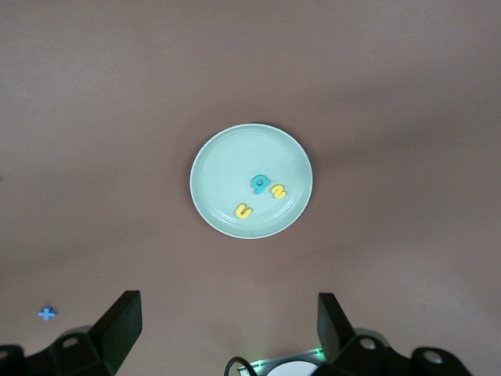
Prompt: Would you say the end effector should go up or down, in its camera view, to point directly at the blue plate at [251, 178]? Answer in a sentence.
Response: As shown by the wrist cam, the gripper reaches the blue plate in aim by moving up.

Prompt: Looking at the image, how far left or right of the fingertips is the blue plate? Give it in centimeters. Answer in a sentence.
Response: Relative to the jaws, the side-to-side position of the blue plate is 1.3 centimetres right.

Prompt: Report the distance the blue plate lies ahead of the fingertips along the gripper's heading. Give it in centimeters. Answer in a sentence.
Response: In the gripper's forward direction, the gap from the tips to the blue plate measures 35.1 centimetres.

